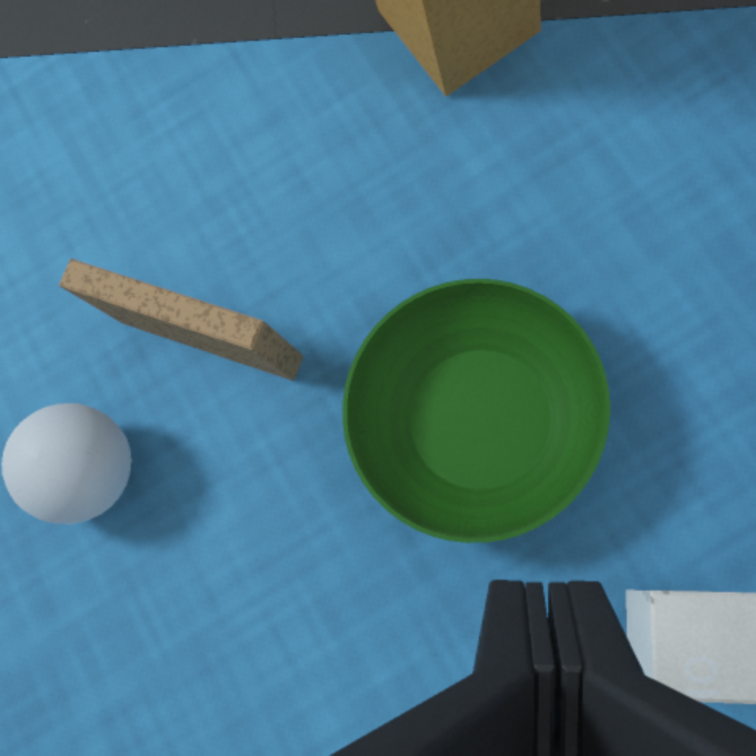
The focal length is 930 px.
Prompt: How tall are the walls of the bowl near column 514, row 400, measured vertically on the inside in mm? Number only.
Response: 21

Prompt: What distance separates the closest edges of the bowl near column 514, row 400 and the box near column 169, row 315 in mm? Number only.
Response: 25

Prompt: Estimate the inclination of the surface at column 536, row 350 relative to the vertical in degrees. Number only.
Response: 50

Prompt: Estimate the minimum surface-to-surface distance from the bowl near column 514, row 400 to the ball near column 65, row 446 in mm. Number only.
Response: 75

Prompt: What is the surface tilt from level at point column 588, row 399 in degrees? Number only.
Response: 52

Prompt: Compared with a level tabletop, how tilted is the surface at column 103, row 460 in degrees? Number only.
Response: 62

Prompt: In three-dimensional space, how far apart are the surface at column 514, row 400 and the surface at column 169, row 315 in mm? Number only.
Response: 113

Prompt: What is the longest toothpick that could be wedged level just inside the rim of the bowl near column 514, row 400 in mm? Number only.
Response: 80

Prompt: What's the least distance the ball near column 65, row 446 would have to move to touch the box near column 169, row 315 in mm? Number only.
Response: 32

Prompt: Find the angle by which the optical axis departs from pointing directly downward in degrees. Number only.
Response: 17

